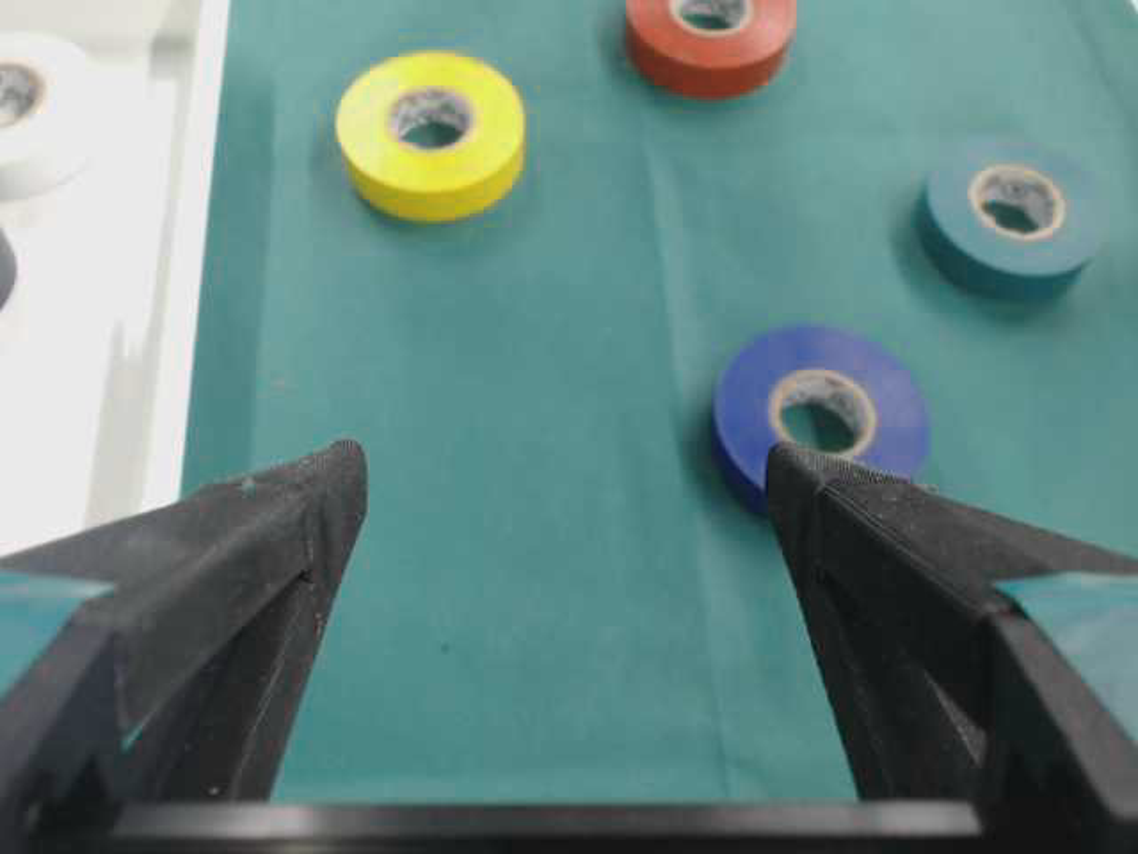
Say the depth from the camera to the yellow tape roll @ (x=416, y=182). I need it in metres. 0.439 m
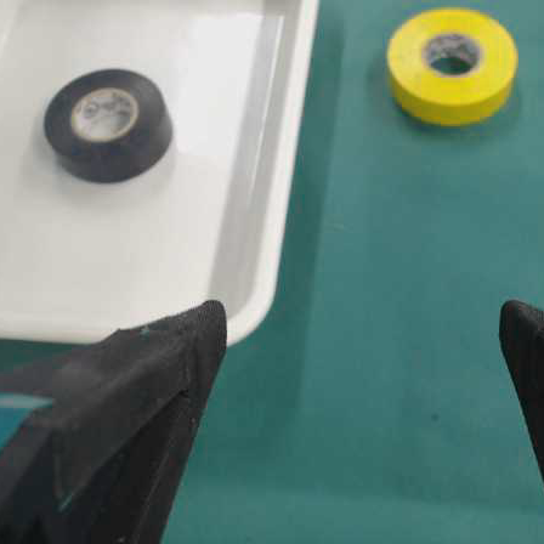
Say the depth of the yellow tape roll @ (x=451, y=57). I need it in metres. 0.468 m
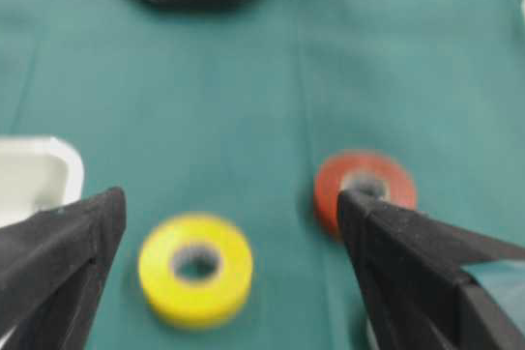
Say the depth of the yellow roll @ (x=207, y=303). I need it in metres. 0.390 m
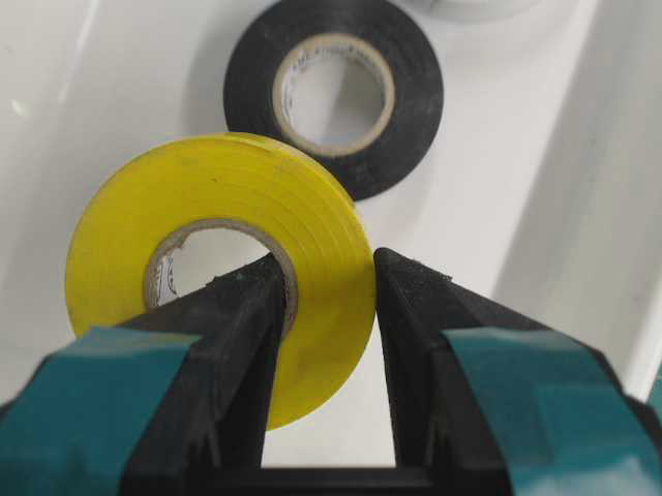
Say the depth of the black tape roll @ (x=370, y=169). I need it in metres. 0.200 m
